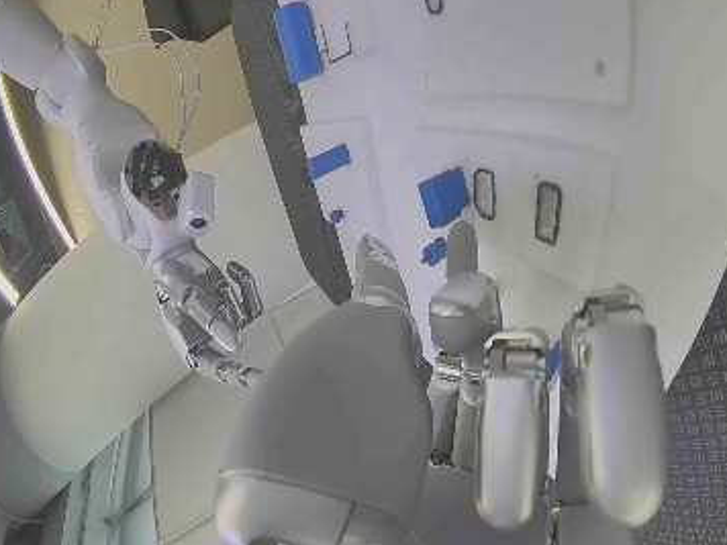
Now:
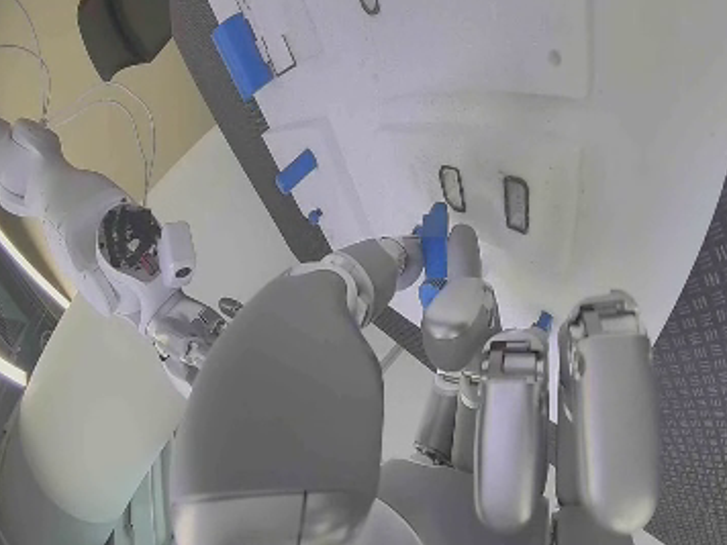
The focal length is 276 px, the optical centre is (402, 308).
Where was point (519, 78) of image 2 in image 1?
[564, 86]
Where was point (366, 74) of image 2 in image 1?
[417, 72]
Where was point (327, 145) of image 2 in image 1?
[364, 141]
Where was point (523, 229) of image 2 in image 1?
[551, 241]
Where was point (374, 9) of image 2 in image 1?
[437, 9]
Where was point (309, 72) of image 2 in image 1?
[361, 65]
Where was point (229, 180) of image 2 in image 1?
[254, 177]
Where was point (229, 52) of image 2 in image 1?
[287, 31]
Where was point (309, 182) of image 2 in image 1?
[336, 177]
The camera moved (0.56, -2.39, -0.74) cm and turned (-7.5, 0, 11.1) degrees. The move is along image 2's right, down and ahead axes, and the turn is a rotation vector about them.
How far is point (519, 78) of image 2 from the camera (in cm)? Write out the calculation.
Same point in image 1: (564, 86)
Lens distortion: too large to triangulate
Estimated depth ≈ 7.9 cm
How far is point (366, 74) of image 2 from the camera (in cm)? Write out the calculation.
Same point in image 1: (417, 72)
Lens distortion: too large to triangulate
Estimated depth ≈ 13.1 cm
